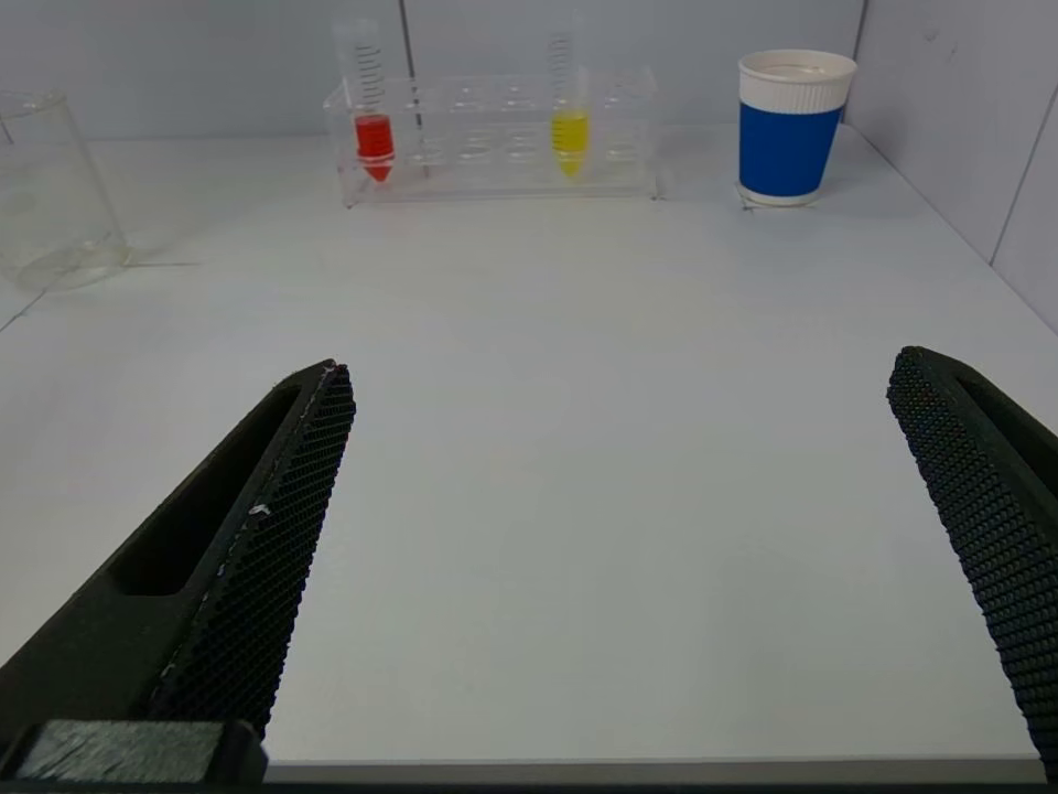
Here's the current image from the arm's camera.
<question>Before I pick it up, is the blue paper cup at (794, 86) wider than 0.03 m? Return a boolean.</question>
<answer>true</answer>
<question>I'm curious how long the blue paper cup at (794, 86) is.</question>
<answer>0.112 m</answer>
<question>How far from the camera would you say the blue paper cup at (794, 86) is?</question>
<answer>0.459 m</answer>
